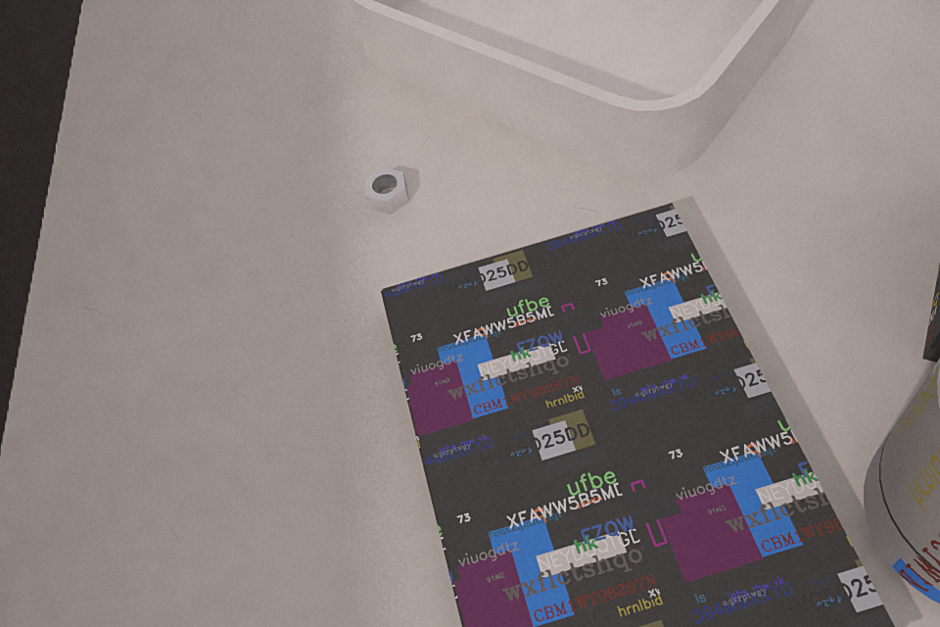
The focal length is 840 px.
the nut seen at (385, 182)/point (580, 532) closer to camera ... Point (580, 532).
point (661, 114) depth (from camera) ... 14.3 inches.
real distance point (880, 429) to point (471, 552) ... 6.4 inches.
